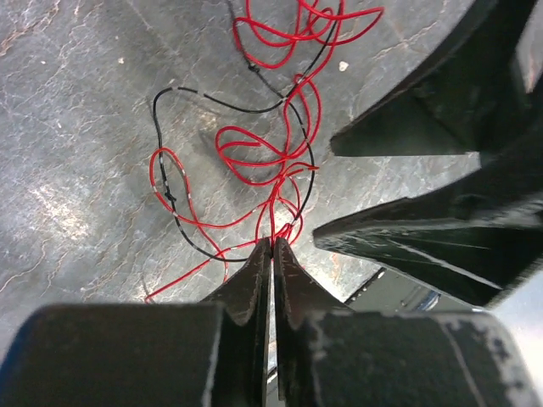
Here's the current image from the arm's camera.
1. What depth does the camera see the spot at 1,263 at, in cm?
About 16.2 cm
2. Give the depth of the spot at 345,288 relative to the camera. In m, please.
About 0.257 m
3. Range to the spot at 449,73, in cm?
About 14.2 cm
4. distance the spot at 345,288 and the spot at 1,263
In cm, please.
About 21.4 cm
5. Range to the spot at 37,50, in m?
About 0.153 m
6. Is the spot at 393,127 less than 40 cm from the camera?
Yep
